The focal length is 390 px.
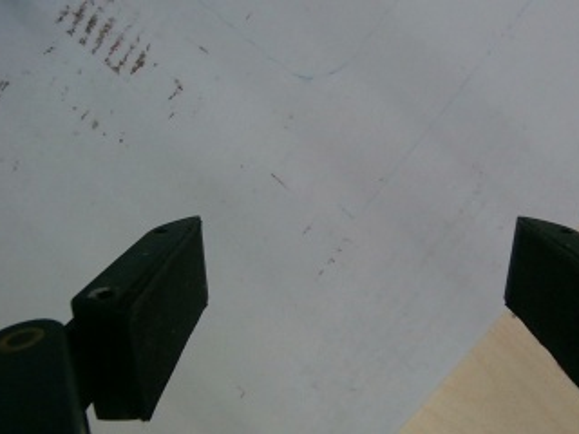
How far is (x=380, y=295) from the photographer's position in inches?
10.81

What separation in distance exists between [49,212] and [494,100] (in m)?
0.330

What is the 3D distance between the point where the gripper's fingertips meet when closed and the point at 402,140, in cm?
17.8

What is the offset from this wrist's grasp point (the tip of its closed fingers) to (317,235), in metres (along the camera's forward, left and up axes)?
(0.167, -0.003, -0.007)

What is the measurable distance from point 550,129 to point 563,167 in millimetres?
27

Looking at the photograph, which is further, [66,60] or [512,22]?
[66,60]

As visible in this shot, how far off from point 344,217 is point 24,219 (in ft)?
0.780

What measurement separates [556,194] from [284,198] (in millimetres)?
188

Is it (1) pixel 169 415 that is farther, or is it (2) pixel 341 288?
(1) pixel 169 415

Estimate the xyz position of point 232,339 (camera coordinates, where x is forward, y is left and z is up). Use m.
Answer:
(0.291, 0.041, -0.089)

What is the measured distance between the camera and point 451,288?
0.268 meters

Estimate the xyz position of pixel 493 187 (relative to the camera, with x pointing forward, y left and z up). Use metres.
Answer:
(0.261, -0.140, 0.021)

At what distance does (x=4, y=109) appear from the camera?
1.000 ft

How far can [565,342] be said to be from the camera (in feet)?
0.253

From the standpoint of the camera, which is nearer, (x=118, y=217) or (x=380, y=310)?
(x=380, y=310)

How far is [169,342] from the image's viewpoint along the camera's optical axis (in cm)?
8.0

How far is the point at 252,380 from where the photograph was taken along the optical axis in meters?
0.290

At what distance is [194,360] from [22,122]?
217 millimetres

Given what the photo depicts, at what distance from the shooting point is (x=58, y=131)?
0.984ft

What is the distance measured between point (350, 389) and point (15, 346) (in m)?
0.255

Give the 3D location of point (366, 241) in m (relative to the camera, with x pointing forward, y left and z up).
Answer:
(0.274, -0.054, -0.017)

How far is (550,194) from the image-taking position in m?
0.256

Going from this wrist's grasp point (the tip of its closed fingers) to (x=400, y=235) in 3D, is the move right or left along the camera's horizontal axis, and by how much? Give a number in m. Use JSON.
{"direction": "right", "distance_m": 0.061}

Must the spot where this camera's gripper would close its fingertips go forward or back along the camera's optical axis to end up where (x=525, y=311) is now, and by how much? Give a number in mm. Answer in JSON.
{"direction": "back", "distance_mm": 21}

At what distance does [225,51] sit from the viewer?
28.1 cm
